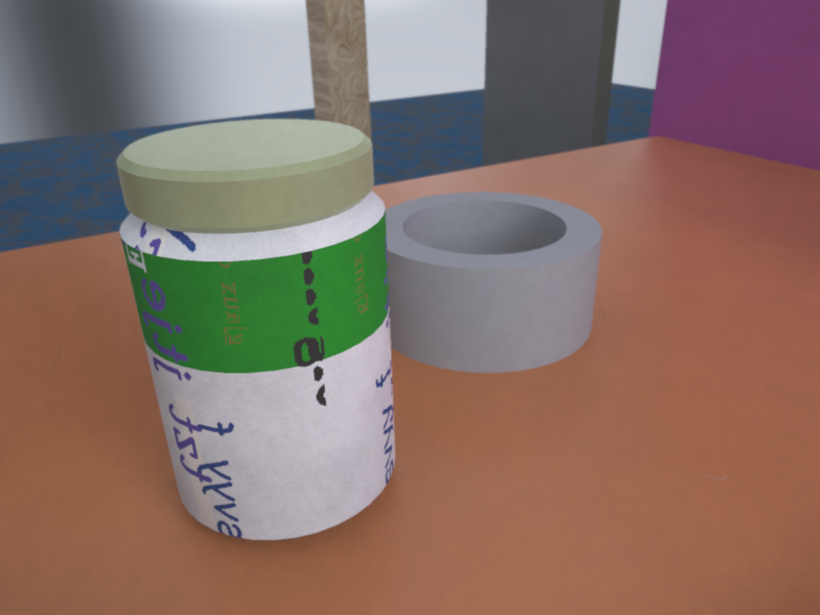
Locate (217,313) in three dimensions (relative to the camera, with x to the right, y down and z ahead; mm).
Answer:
(-47, 1, 160)

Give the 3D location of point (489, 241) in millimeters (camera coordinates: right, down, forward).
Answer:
(43, -35, 352)

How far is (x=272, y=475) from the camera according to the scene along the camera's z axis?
0.182 meters

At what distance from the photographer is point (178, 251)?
0.156 meters

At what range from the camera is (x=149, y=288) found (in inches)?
6.51

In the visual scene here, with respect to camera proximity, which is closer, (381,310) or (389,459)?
(381,310)

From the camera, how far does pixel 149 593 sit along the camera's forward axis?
18.4cm

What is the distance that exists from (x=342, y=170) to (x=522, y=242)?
198mm

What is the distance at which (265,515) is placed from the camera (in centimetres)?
18.8

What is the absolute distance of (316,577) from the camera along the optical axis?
187 millimetres

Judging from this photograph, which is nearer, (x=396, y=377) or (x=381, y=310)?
(x=381, y=310)

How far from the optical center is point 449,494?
0.217 m

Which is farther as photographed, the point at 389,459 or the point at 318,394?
the point at 389,459

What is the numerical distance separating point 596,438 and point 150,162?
17.5 centimetres

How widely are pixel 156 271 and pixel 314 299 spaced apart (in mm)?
39

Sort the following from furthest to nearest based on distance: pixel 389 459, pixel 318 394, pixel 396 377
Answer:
pixel 396 377 > pixel 389 459 > pixel 318 394

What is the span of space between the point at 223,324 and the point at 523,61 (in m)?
2.513

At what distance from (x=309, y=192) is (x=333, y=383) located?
0.171 ft

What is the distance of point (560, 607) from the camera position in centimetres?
17.7

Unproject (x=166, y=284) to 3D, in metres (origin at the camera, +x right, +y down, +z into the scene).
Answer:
(-0.059, -0.006, 0.160)

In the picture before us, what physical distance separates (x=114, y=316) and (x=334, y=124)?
0.663 ft

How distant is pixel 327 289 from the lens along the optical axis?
6.52 inches

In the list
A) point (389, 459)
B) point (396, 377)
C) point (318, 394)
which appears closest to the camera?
point (318, 394)
